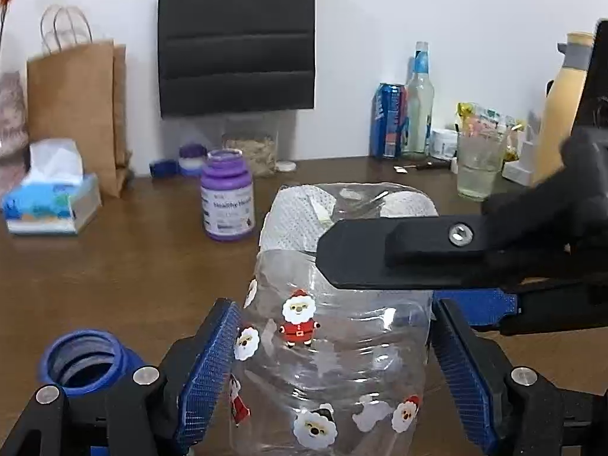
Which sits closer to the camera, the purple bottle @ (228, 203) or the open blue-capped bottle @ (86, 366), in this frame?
The open blue-capped bottle.
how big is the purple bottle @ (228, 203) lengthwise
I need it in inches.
4.2 inches.
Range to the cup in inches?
3.4 inches.
